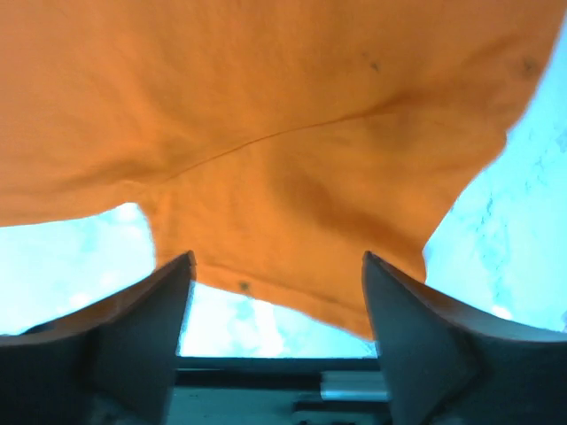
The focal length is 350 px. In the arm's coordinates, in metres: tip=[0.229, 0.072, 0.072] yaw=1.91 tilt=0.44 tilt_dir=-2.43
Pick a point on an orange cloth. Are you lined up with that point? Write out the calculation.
Orange cloth: pixel (286, 137)
Spot straight below the gripper: (295, 202)
Gap right in the image ≈ -0.006 m
Gap up in the image ≈ 0.038 m
Image right, in the arm's axes = (cos(yaw), sin(yaw)) = (cos(1.91), sin(1.91)) = (-0.333, 0.943)
Image up, in the arm's axes = (-sin(yaw), cos(yaw)) = (-0.943, -0.333)
Move = gap right × image right + gap up × image up = -0.006 × (-0.333, 0.943) + 0.038 × (-0.943, -0.333) = (-0.034, -0.018) m
New position = tip + move = (0.229, 0.072) + (-0.034, -0.018) = (0.195, 0.054) m
Length of the move = √((-0.034)² + (-0.018)²) = 0.038 m
Lined up (within 0.02 m)? 0.038 ≥ 0.02, so no
